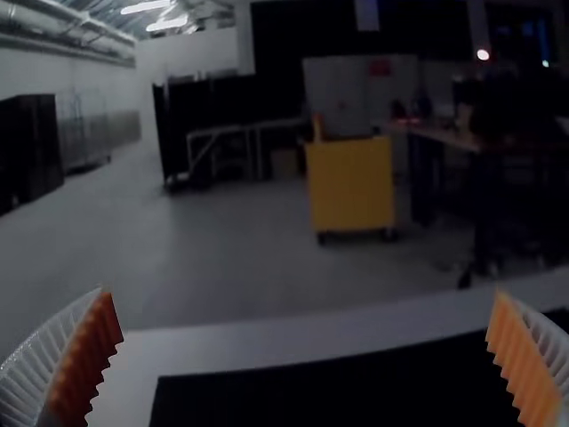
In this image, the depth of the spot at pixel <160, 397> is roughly 824 mm.
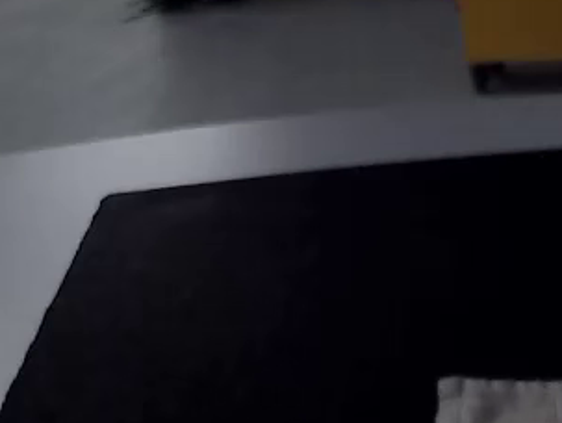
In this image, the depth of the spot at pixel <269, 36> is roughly 5409 mm.
